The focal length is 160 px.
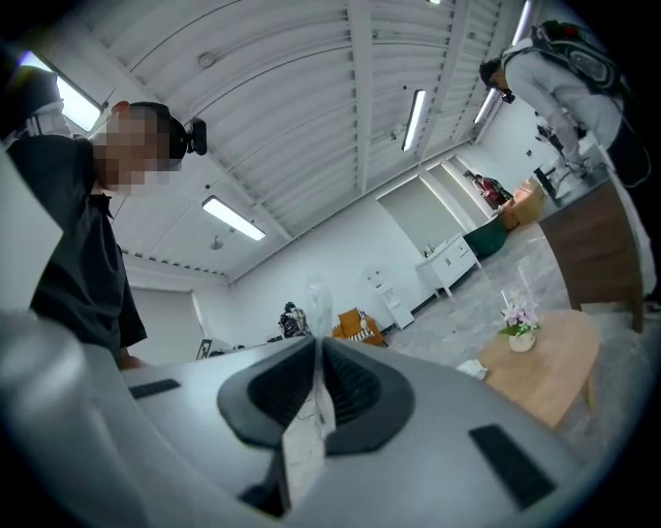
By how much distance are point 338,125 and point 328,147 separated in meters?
0.380

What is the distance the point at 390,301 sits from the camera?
9.072 ft

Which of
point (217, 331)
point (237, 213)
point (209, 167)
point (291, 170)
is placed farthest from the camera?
point (217, 331)

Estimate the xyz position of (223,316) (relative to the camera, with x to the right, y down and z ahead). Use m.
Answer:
(-2.184, 1.184, 2.986)

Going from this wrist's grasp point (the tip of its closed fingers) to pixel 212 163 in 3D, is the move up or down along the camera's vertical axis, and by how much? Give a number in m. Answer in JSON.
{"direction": "up", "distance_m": 1.118}

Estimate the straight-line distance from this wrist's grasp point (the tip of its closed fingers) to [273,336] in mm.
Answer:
3614

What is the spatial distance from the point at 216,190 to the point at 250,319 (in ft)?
9.504

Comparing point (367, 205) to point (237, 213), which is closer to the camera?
point (237, 213)

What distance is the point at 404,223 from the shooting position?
11.018 feet

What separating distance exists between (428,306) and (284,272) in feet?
10.443

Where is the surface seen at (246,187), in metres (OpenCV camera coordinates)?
(-1.099, -1.082, 1.975)

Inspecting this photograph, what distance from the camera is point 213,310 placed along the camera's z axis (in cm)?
280.1

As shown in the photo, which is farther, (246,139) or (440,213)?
(440,213)

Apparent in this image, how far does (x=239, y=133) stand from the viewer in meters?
1.293

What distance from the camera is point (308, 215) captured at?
136.47 inches

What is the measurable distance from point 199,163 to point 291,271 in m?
2.658

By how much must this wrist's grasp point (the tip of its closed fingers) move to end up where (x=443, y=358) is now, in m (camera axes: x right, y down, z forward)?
(1.221, 0.917, 1.081)

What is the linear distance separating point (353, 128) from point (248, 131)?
1.565 meters

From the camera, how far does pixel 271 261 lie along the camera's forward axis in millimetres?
3637

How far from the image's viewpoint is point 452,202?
3.195 m

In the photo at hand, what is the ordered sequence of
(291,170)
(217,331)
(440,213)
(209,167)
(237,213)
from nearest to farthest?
(209,167) < (237,213) < (291,170) < (217,331) < (440,213)

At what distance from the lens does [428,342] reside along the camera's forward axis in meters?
1.645

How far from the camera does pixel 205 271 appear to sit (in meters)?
3.001

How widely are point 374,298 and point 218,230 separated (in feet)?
10.537

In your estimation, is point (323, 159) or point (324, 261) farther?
point (324, 261)

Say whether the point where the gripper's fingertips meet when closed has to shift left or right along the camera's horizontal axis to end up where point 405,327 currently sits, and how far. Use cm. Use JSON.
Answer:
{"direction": "right", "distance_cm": 155.4}

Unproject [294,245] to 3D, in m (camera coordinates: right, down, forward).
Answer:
(-0.665, -0.388, 3.615)
